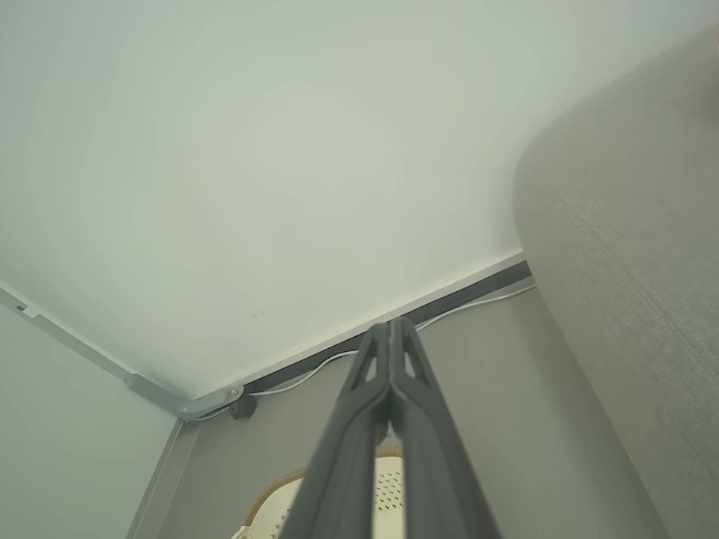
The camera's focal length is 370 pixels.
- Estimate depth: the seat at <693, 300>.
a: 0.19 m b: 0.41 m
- a
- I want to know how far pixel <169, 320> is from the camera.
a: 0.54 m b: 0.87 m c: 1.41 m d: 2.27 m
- b
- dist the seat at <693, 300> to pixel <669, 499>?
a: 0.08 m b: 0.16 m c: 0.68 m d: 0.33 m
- b
